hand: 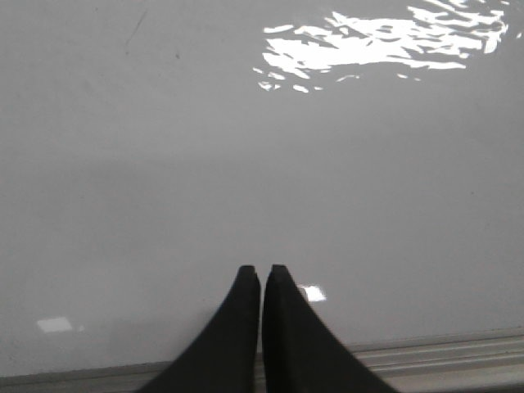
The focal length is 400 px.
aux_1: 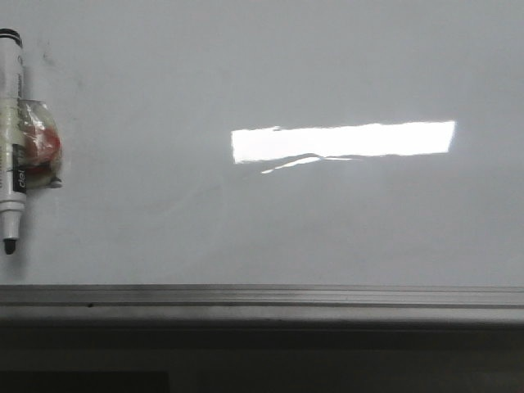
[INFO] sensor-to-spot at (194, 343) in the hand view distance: 8 cm
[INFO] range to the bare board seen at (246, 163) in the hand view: 16 cm
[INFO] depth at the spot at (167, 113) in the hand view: 16 cm
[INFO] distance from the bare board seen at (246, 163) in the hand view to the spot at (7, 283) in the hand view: 10 cm
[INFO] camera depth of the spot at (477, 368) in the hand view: 14 cm
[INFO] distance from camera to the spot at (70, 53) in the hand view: 17 cm
